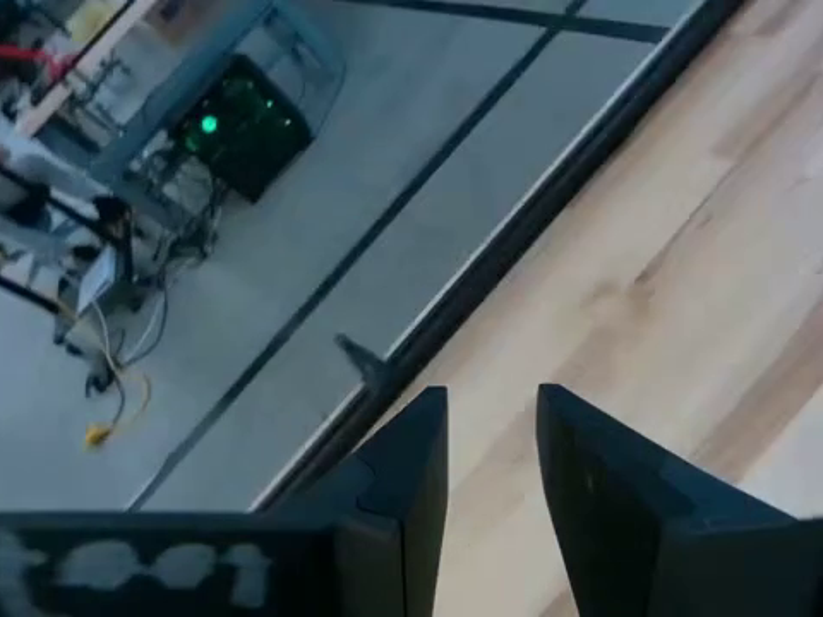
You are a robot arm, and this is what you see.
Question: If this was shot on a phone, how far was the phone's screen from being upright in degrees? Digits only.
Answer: 43

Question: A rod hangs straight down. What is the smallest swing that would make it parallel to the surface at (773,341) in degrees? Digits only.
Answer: 90

